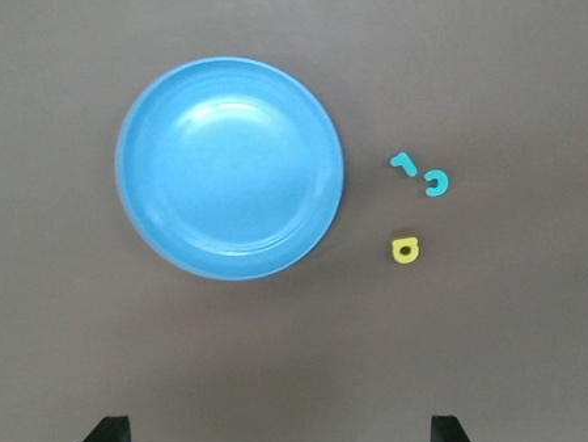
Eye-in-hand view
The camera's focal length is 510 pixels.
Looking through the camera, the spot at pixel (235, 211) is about 47.5 cm away.
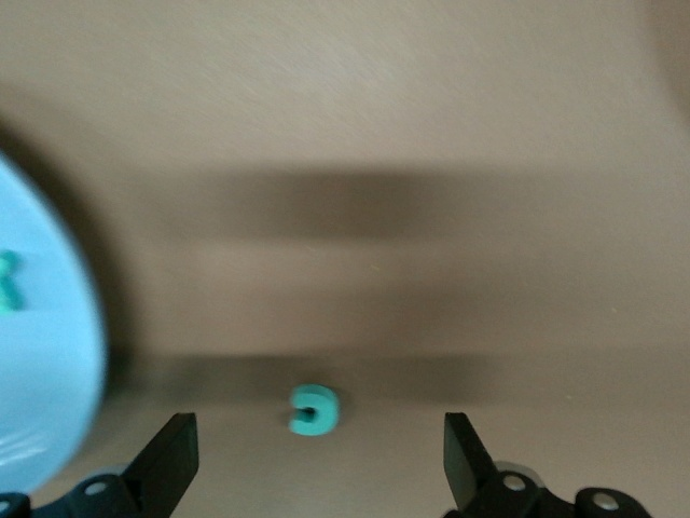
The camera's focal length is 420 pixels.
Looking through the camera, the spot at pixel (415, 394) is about 20.3 cm away.
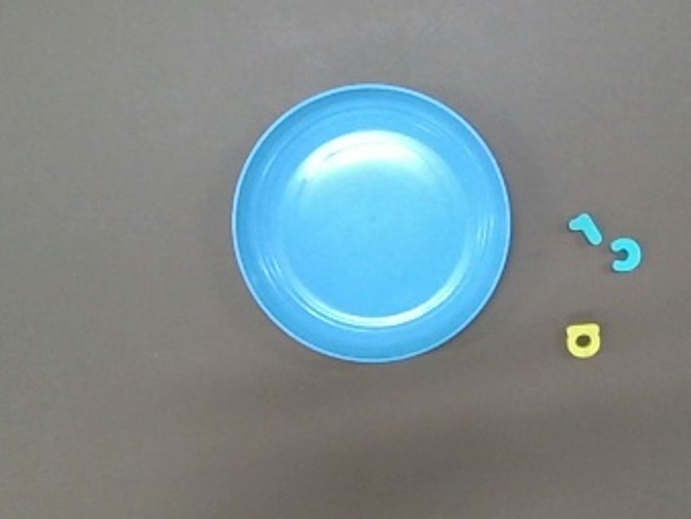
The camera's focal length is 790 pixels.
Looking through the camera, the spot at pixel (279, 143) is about 56.6 cm away.
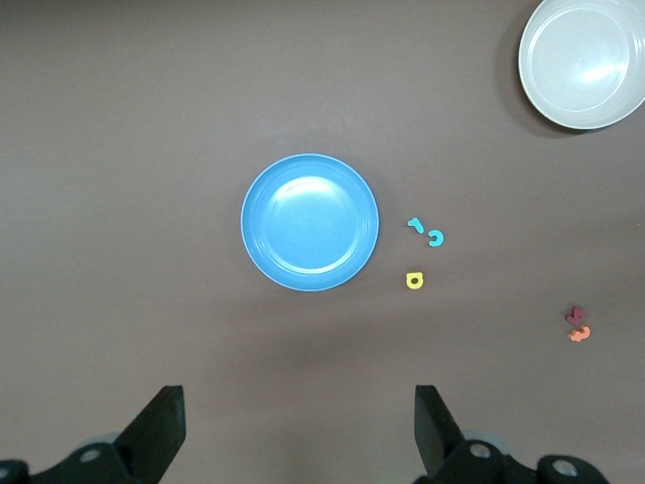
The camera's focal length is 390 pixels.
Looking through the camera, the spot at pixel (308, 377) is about 61.2 cm away.
